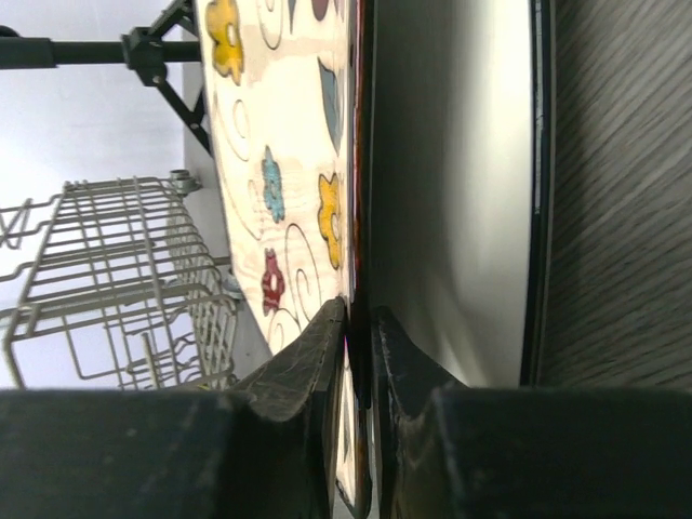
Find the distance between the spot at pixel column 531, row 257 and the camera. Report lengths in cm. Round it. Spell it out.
eleven centimetres
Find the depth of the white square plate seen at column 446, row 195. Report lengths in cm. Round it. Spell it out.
fourteen centimetres
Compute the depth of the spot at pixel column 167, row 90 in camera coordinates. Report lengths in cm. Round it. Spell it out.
thirty-five centimetres
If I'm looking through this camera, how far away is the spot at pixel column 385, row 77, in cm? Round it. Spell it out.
seventeen centimetres
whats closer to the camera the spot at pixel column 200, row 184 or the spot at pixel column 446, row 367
the spot at pixel column 446, row 367
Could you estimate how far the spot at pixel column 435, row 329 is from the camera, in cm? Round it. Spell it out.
sixteen centimetres
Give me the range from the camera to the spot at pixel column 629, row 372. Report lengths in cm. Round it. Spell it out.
ten centimetres
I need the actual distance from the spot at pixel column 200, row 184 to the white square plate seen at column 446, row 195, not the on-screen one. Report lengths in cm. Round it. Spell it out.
fifty-three centimetres
